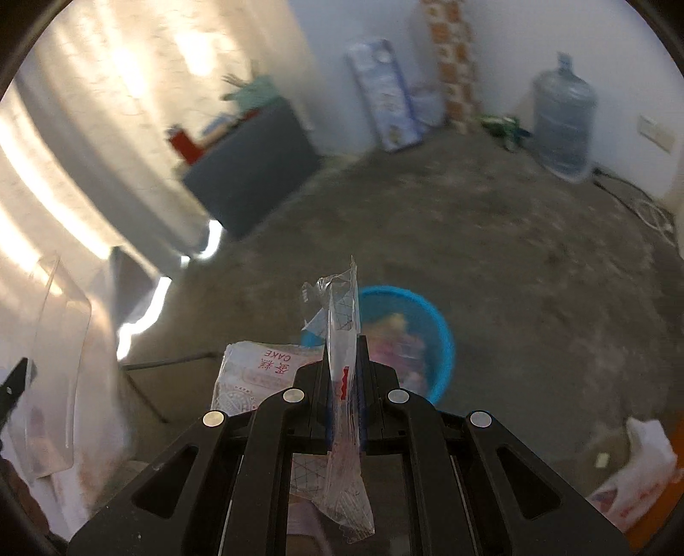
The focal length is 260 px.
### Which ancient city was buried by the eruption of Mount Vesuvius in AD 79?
The Roman city of Pompeii was buried by the eruption.

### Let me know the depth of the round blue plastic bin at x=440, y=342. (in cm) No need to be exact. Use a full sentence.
The depth of the round blue plastic bin at x=440, y=342 is 38 centimetres.

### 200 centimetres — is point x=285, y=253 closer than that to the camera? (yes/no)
Yes.

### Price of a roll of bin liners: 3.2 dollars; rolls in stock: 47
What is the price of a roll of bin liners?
3.2 dollars

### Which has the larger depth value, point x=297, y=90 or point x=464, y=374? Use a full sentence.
In terms of distance to the camera, between point x=297, y=90 and point x=464, y=374 the larger belongs to point x=297, y=90.

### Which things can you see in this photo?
Gripper, plastic wrapper, blue bin, water jug, curtain, cables, plastic bag, concrete floor

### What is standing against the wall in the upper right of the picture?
A large plastic water jug

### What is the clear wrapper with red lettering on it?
It is a plastic food wrapper with the word CAKE printed on it.

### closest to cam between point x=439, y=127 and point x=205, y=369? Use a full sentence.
Of point x=439, y=127 and point x=205, y=369, nearest the camera position is point x=205, y=369.

